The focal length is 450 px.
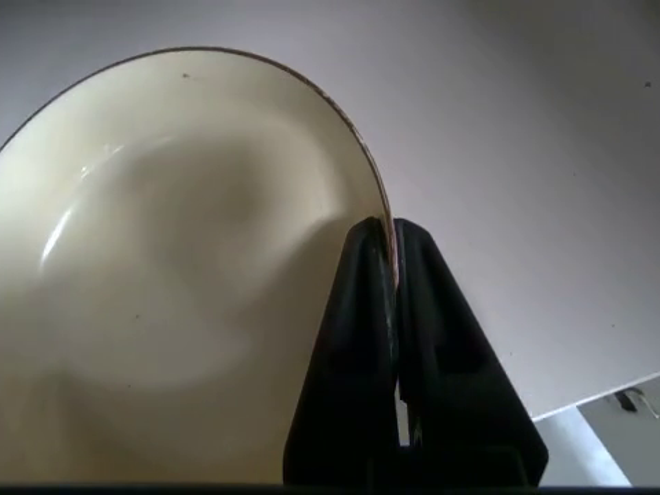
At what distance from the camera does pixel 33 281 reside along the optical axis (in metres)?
0.158

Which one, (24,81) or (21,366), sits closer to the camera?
(21,366)

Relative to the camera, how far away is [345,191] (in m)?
0.137

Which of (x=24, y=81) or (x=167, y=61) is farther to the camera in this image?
(x=24, y=81)

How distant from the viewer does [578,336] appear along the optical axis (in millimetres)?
130

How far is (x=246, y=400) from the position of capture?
14.5cm

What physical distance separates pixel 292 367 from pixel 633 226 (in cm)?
11.8

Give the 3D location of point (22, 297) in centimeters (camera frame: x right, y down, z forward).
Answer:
(-10.3, 1.7, 15.5)

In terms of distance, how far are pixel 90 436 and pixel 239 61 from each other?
0.415 feet

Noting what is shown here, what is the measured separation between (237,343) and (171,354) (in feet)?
0.078

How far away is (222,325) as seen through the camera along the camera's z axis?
0.155 m

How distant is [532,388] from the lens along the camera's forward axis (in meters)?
0.129

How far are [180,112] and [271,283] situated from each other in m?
0.067

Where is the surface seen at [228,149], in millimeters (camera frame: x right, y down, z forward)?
(-35, -34, 156)

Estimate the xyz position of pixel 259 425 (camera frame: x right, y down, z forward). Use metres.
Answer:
(-0.022, 0.056, 0.141)

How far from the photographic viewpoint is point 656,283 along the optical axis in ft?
0.427

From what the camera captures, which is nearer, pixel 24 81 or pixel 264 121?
pixel 264 121

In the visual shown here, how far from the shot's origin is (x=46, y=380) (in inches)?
5.91

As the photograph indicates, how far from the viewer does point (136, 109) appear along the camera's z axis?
6.16 inches

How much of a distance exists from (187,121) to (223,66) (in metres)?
0.026

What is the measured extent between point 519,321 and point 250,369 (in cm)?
8.7
